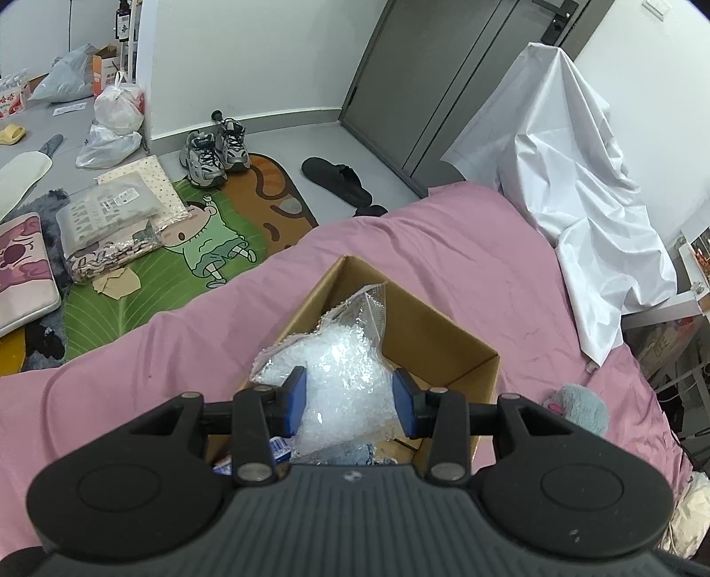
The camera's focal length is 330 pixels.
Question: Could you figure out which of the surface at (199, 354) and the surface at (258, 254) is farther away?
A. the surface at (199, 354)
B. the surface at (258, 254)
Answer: B

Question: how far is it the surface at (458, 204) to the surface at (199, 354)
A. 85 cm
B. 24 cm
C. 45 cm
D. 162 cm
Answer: C

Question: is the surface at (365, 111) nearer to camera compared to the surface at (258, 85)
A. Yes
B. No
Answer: B

